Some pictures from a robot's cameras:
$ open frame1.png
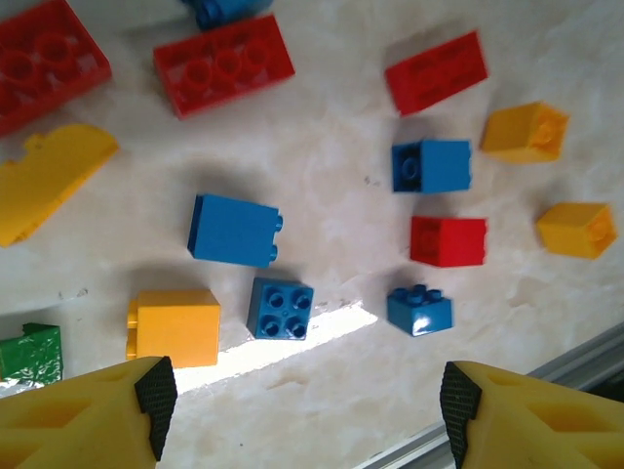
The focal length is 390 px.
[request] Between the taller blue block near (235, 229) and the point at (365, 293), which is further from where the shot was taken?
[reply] The point at (365, 293).
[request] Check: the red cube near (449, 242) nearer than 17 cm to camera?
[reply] No.
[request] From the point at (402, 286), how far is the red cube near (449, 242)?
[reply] Roughly 4.8 cm.
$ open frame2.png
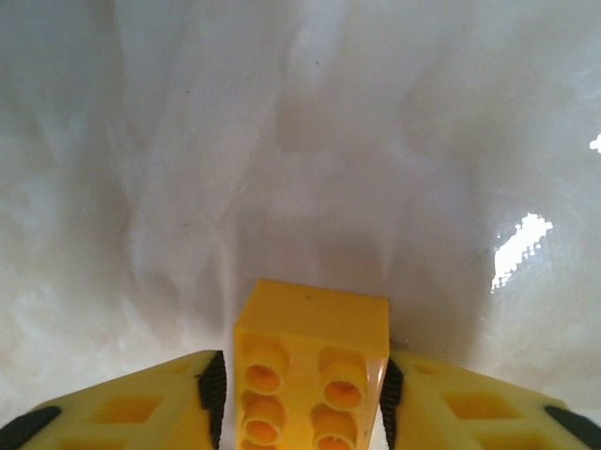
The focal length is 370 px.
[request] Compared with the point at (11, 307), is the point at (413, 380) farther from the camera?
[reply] No.
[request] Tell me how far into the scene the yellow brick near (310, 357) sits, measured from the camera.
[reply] Roughly 7.4 cm.
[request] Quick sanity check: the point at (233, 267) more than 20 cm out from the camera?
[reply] No.
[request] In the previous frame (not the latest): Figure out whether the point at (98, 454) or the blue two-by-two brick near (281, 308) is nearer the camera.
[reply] The point at (98, 454).
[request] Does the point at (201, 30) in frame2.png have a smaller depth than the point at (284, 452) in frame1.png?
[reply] Yes.
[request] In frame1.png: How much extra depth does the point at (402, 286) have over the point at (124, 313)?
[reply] Roughly 6.7 cm.
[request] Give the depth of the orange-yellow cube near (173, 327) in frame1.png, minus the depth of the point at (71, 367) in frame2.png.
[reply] 6.3 cm.
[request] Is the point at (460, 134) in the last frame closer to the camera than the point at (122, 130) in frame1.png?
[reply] Yes.
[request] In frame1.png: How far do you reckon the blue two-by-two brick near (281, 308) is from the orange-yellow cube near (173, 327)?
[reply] Roughly 5.8 cm.
